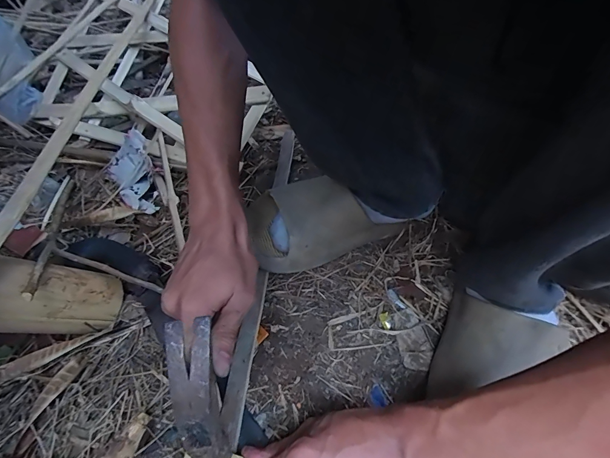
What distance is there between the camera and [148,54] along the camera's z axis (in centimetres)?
86.6

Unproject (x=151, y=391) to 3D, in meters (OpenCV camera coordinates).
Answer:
(-0.155, 0.164, 0.348)

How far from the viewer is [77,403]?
13.38 inches

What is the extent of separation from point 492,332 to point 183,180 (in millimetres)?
500

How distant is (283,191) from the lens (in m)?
0.437

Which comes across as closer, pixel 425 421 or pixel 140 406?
pixel 425 421

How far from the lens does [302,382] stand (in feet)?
1.147

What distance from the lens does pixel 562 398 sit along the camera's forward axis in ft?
0.667

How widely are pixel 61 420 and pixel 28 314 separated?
0.361ft

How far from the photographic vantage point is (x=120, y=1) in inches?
26.34

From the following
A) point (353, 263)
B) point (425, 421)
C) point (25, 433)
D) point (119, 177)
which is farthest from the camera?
point (119, 177)

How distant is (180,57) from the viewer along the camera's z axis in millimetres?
323

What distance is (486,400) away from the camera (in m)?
0.232

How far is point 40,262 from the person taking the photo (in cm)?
36.2

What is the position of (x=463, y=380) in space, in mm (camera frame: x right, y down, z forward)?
(137, 131, 314)

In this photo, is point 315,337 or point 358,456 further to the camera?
point 315,337

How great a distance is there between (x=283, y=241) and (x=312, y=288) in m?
0.067

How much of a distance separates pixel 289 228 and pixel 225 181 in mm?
108

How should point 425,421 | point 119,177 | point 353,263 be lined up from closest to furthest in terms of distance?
point 425,421 → point 353,263 → point 119,177

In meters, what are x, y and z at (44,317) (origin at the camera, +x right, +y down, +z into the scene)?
(-0.275, 0.093, 0.359)

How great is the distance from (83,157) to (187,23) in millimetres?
442

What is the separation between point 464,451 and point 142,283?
34.9 cm

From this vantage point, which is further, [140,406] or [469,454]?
[140,406]
